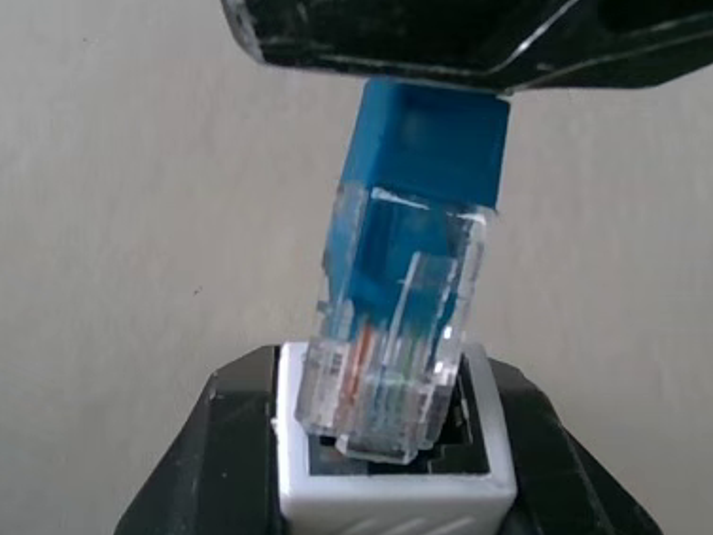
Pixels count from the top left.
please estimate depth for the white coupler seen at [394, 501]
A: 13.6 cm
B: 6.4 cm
B
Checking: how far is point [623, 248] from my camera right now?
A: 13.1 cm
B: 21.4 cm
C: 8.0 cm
A
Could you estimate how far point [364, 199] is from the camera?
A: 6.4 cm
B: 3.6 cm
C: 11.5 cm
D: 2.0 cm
A
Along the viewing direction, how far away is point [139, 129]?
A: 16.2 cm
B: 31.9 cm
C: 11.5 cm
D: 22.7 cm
C
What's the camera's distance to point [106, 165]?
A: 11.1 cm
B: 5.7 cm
A
